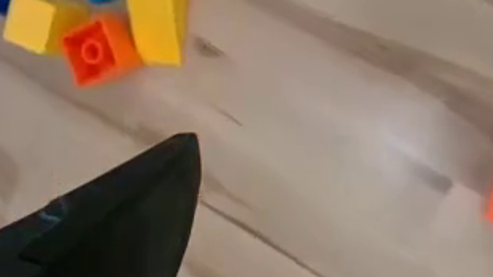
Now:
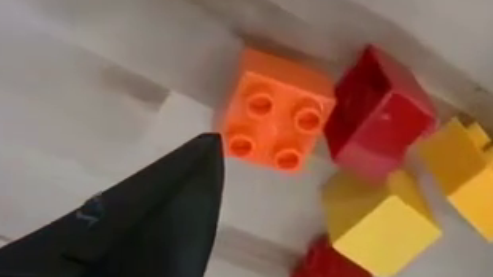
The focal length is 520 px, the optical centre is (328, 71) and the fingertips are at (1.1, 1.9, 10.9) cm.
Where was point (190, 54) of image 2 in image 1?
[466, 155]
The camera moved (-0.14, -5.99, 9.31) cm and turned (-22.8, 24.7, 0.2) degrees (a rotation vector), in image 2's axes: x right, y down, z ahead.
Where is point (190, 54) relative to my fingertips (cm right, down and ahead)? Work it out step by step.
Same point in image 1: (466, 155)
Lens distortion: small
With the camera's turn undone = (466, 155) rotated by (22.8, -24.7, -0.2) degrees = (235, -58)
Shift in y = -58 - 54 = -112 px
Pixels from centre = -58 - 71 = -129 px
Depth = (focal length · move down - pixels from centre · move ahead) / shift = (520 · (-5.99) - (-129) · 9.31) / (-112) = (-3114.8 - (-1200.99)) / (-112) = -1913.81 / (-112) = 17.1 cm
Right of the camera = (x - centre x) · depth / focal length = (190 - 328) · 17.1 / 520 = -4.5 cm
Down from the camera = (y - centre y) · depth / focal length = (54 - 71) · 17.1 / 520 = -0.6 cm
From the fingertips = (right, down, depth) - fingertips = (-4.5, -0.6, 17.1) - (1.1, 1.9, 10.9) = (-5.6, -2.5, 6.2) cm
If I closed now, would that point be between the fingertips? no
